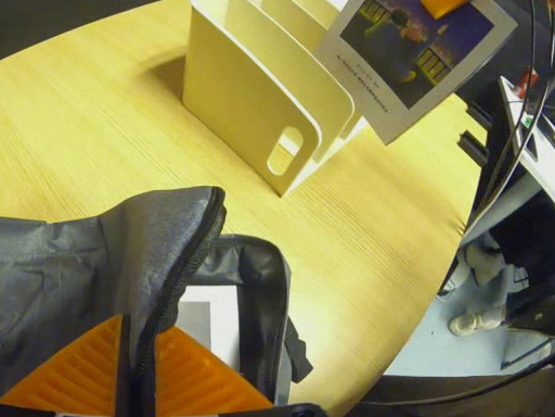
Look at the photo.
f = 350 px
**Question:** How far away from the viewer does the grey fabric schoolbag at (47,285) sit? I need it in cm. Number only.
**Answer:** 28.7

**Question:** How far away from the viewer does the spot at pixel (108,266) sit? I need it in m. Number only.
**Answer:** 0.313

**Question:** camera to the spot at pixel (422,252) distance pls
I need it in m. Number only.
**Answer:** 0.525

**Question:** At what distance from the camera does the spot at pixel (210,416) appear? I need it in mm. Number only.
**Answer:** 73

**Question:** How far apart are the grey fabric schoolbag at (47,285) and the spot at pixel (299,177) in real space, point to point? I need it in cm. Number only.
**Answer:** 35.2

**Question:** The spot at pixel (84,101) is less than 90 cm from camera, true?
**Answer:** Yes.

